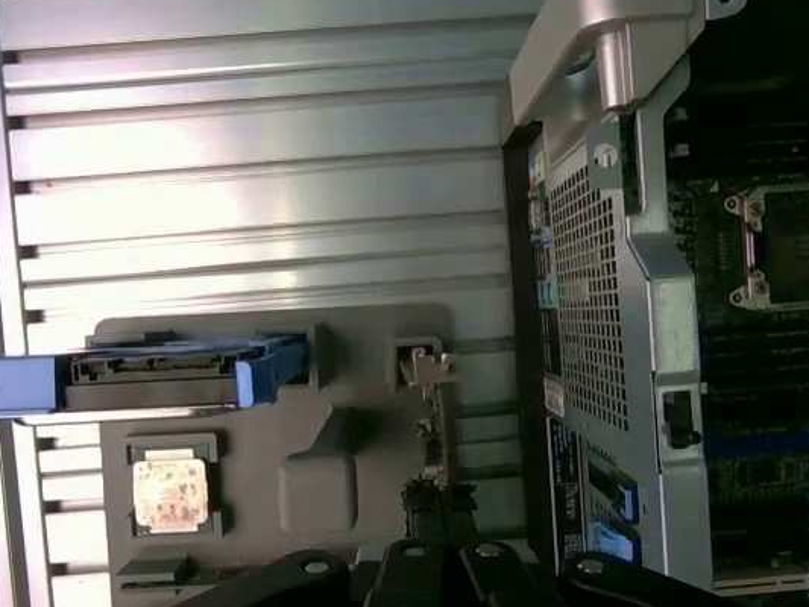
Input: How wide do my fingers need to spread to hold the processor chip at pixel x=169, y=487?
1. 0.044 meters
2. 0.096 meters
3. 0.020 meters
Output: 1
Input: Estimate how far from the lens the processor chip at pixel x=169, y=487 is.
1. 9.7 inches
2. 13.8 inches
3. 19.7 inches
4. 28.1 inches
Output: 2
